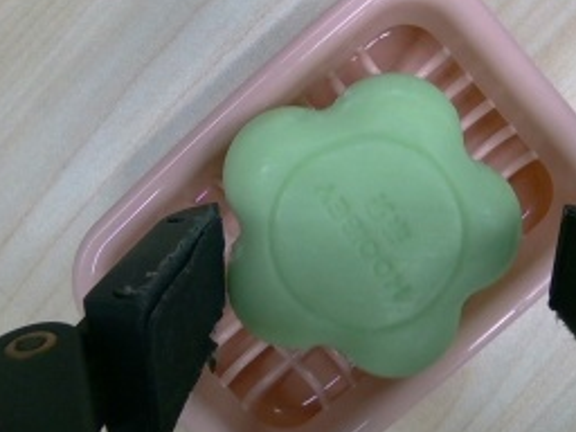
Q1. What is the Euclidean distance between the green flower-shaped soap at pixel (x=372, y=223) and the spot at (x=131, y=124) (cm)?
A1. 9.0 cm

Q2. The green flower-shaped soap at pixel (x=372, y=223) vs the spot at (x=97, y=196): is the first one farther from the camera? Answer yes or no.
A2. no

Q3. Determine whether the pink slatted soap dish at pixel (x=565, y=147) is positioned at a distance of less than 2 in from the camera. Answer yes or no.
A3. no

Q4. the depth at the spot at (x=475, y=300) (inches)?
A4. 4.6 in

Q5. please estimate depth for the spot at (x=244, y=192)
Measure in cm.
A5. 9.5 cm

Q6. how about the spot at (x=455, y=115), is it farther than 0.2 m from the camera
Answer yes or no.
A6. no

